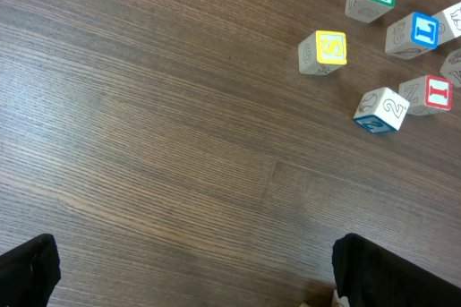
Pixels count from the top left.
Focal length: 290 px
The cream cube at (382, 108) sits 9.5in from the gripper's fingertips.
